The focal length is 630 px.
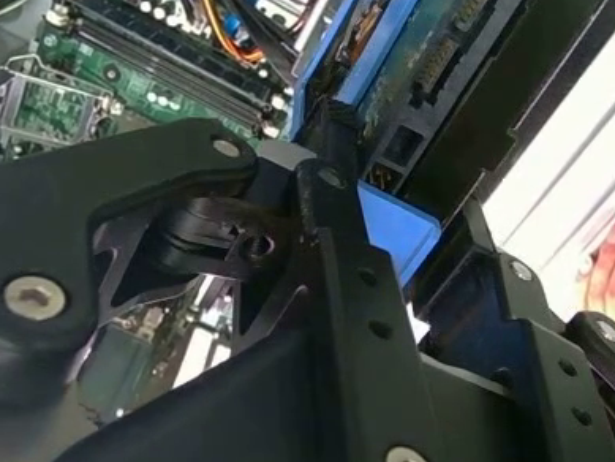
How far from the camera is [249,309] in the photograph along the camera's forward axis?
0.371ft

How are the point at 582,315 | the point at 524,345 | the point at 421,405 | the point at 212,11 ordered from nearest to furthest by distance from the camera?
the point at 421,405 → the point at 524,345 → the point at 582,315 → the point at 212,11

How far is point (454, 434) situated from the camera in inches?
3.13

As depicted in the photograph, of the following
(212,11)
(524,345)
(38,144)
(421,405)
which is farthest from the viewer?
(38,144)

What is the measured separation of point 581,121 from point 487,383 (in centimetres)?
38.4

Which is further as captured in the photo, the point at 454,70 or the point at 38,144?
the point at 38,144

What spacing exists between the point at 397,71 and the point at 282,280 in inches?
2.18

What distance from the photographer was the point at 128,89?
0.42m

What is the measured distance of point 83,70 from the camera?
42.2cm

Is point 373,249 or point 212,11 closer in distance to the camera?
point 373,249

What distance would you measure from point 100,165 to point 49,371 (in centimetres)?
3.4

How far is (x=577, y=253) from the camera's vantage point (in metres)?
0.48

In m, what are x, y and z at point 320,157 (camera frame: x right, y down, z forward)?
(0.003, -0.015, 0.130)

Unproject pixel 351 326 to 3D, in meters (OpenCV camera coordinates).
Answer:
(0.006, 0.012, 0.079)

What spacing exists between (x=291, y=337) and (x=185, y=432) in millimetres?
21

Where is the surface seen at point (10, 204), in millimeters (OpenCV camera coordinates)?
(-35, -3, 77)

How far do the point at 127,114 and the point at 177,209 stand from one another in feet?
1.16

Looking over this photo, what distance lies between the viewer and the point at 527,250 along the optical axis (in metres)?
0.48

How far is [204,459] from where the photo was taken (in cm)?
6.4

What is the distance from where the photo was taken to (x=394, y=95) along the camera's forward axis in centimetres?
13.0

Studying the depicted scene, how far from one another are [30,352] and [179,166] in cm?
4.3

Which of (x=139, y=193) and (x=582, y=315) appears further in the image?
(x=582, y=315)

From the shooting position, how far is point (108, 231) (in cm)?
9.0
